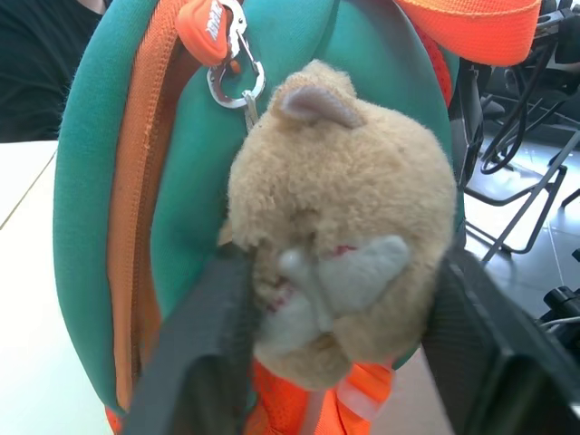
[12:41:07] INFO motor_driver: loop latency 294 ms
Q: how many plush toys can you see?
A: just one
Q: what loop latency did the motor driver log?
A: 294 ms
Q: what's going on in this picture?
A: a tan plush toy hangs from a clip on a green and orange bag, with dark blurry gripper fingers on either side of it.
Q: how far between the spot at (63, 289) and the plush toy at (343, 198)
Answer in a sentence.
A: The distance from the spot at (63, 289) to the plush toy at (343, 198) is 8.1 centimeters.
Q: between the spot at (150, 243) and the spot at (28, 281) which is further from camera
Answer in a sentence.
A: Between the spot at (150, 243) and the spot at (28, 281), the more distant from the lens is the spot at (28, 281).
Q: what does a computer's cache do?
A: it keeps frequently used data close by so it can be reached faster.
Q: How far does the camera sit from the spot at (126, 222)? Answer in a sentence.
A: From where the picture was taken, the spot at (126, 222) is about 9.2 centimeters away.
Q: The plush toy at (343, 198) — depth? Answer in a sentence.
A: Seen from the camera, the plush toy at (343, 198) lies at a depth of 7.5 centimeters.
